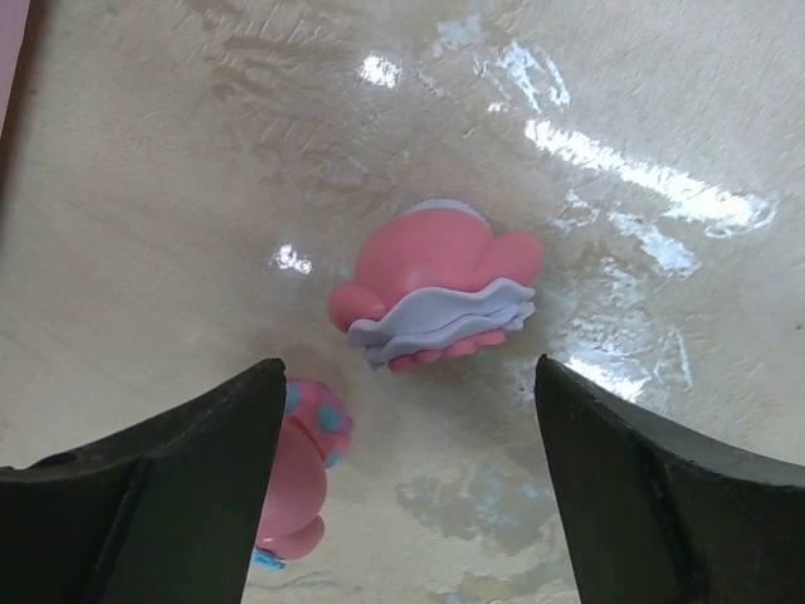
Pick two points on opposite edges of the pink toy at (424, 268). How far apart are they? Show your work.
Actual size ≈ 4.2 cm
Opposite edges: (390, 221), (481, 345)
Size in pixels = sqrt((481 - 390)^2 + (345 - 221)^2) = 154 px
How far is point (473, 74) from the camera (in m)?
0.153
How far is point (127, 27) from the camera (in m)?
0.161
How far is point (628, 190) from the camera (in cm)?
15.7
